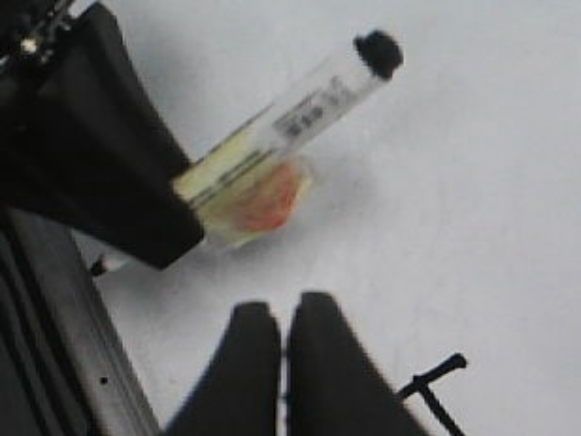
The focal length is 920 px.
- The surface at column 266, row 157 and the surface at column 410, row 421: which one is nearer to the camera?
Options: the surface at column 266, row 157 | the surface at column 410, row 421
- the surface at column 410, row 421
- The surface at column 125, row 146 is less than 170 millimeters from camera, true?
Options: No | Yes
- No
- Estimate how far from the lens the surface at column 449, row 40 is.
Options: 337 millimeters | 167 millimeters | 678 millimeters | 83 millimeters
- 337 millimeters
- Can you tell if the surface at column 193, row 372 is more than 100 millimeters away from the camera?
Options: No | Yes
- Yes
